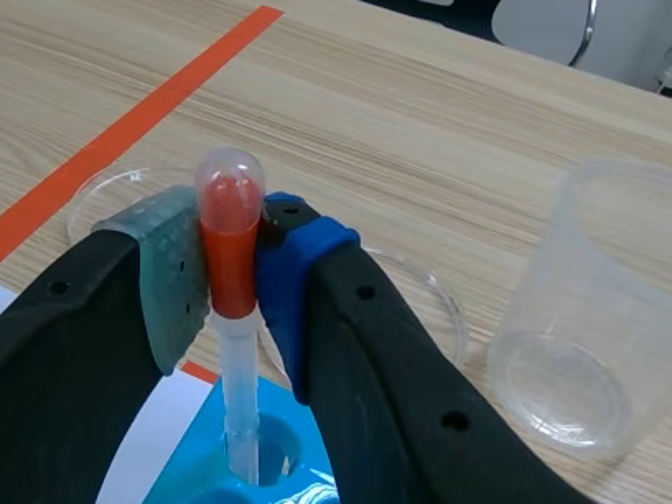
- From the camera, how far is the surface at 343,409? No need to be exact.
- 9cm
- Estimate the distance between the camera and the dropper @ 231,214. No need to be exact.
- 10cm
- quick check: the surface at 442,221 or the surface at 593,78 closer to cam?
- the surface at 442,221
